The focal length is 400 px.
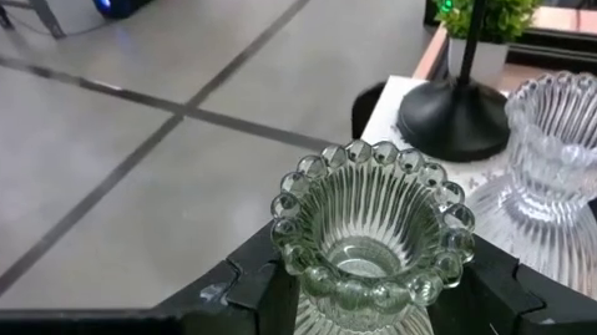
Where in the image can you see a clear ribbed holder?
(370,238)

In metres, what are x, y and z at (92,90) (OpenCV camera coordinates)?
(-1.125, -0.424, 2.272)

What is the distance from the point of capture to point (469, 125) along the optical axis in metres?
0.22

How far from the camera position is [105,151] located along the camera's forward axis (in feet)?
6.15

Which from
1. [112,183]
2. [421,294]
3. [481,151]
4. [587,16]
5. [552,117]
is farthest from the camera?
[112,183]

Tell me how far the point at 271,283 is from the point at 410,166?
1.49 inches

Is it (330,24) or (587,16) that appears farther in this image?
(330,24)

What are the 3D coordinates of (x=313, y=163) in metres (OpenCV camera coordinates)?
(0.003, -0.001, 0.082)

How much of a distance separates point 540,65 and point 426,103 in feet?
1.29

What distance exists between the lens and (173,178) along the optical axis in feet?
5.54

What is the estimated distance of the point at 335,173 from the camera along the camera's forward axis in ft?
0.28

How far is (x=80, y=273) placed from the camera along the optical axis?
1419mm

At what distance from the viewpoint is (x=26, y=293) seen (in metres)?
1.40

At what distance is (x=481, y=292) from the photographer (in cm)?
6.6

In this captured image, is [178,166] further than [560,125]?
Yes

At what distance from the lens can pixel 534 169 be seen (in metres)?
0.12

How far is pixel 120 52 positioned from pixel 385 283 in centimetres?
281.1

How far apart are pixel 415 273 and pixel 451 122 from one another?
170 millimetres
